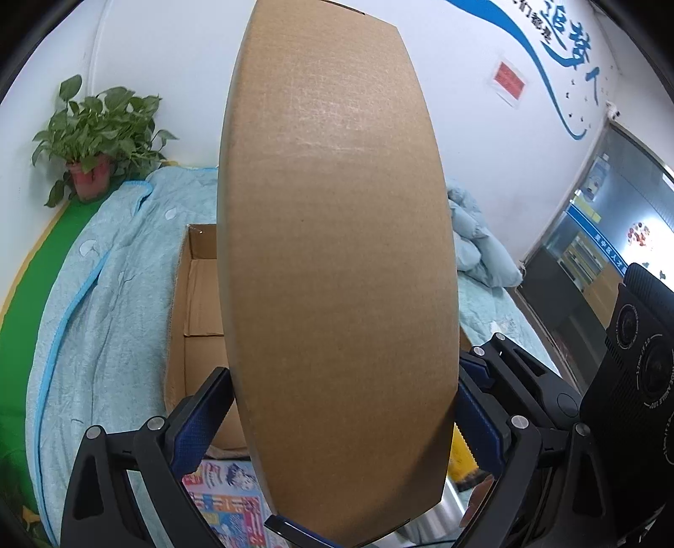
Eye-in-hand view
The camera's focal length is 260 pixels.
Give the depth of the flat closed brown cardboard box located at (x=337, y=261) relative to the camera.
That's 7.7 centimetres.

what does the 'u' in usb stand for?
universal

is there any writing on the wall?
yes, there are blue and black chinese characters on it.

how far is the flat closed brown cardboard box located at (x=337, y=261) from the spot at (x=231, y=277) in real life
About 3.1 centimetres.

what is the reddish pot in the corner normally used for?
it's used for holding soil so a plant can grow in it.

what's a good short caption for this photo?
robot gripper holding up some cardboard

The spot at (x=182, y=320) and the spot at (x=269, y=364): which one is nearer to the camera?
The spot at (x=269, y=364) sits closer.

